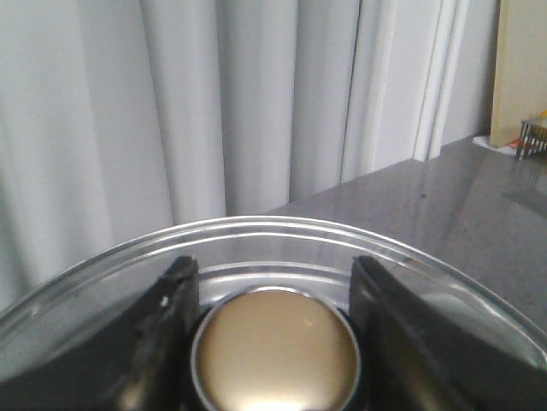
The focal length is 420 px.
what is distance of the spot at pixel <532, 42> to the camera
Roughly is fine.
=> About 83cm
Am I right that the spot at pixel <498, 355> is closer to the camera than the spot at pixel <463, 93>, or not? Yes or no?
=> Yes
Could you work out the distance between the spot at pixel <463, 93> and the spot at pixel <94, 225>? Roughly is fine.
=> About 74cm
